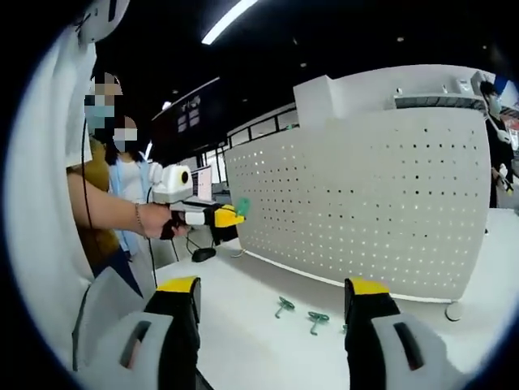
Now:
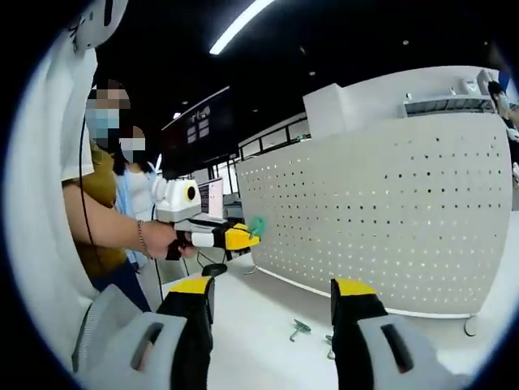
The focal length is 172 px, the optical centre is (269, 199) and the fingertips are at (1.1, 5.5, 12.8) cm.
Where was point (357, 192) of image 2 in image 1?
[344, 178]
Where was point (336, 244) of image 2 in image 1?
[325, 227]
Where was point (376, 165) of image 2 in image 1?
[364, 153]
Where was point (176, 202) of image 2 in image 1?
[172, 185]
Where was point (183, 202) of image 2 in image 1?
[178, 186]
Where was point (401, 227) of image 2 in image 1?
[388, 211]
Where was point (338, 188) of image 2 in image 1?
[326, 174]
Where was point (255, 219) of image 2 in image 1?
[241, 200]
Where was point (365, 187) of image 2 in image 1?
[352, 173]
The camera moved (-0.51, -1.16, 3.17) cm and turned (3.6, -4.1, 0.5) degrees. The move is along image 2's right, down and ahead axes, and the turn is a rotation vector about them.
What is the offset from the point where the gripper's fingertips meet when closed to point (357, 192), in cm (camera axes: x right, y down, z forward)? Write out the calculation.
Same point in image 1: (344, 178)
Lens distortion: small
With the camera's turn undone = (344, 178) rotated by (-3.6, 4.1, -0.5) degrees = (359, 188)
Disparity in y = 188 - 192 = -4 px, too small to triangulate
Estimated depth ≈ 28.1 cm
Right of the camera ≈ 15.9 cm
Down from the camera ≈ -1.3 cm
From the fingertips = (right, down, depth) - fingertips = (15.9, -1.3, 28.1) - (1.1, 5.5, 12.8) = (14.8, -6.8, 15.3) cm
Would the fingertips close on that exact spot? no
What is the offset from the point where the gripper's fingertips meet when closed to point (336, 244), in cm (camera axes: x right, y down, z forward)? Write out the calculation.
Same point in image 1: (325, 227)
Lens distortion: small
With the camera's turn undone = (325, 227) rotated by (-3.6, 4.1, -0.5) degrees = (340, 239)
Disparity in y = 239 - 244 = -5 px, too small to triangulate
Estimated depth ≈ 33.2 cm
Right of the camera ≈ 14.0 cm
Down from the camera ≈ 9.6 cm
From the fingertips = (right, down, depth) - fingertips = (14.0, 9.6, 33.2) - (1.1, 5.5, 12.8) = (12.9, 4.1, 20.4) cm
Would the fingertips close on that exact spot? no
